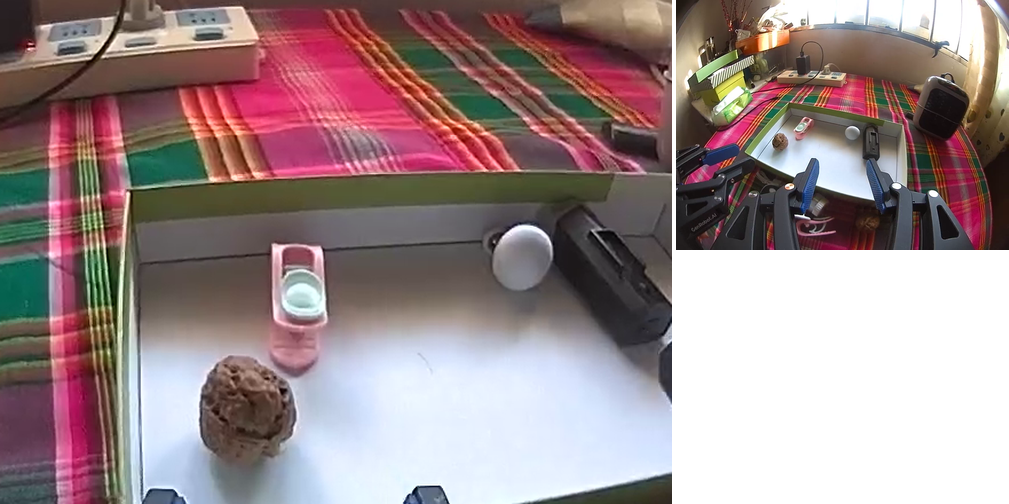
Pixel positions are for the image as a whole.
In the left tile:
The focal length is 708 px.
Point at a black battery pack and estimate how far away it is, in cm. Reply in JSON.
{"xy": [617, 272], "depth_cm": 24.7}
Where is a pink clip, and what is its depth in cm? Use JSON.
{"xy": [298, 303], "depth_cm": 22.4}
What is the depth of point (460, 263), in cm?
27.6
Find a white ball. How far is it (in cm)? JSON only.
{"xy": [524, 260], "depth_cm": 25.7}
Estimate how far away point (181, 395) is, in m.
0.221
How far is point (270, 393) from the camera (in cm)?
19.0
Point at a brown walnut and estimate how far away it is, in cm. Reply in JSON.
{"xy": [245, 409], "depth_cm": 18.6}
